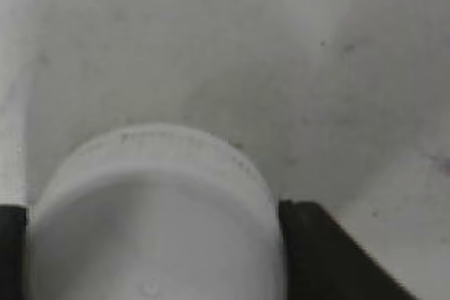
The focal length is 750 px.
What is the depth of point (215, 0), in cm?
11.3
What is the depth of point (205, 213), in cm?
10.5
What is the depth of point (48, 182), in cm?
11.9
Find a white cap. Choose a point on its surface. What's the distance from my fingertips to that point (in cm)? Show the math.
Where the fingertips would meet: at (155, 261), depth ~ 12.1 cm
White cap: at (153, 259), depth ~ 10.7 cm
Ahead = object depth - fingertip depth = 10.7 - 12.1 = -1.4 cm
Right of the fingertips ~ 0.0 cm
Down from the fingertips ~ -0.3 cm
Straight-line distance = sqrt(ahead**2 + right**2 + down**2) = sqrt((-1.4)**2 + 0.0**2 + (-0.3)**2) = 1.4 cm
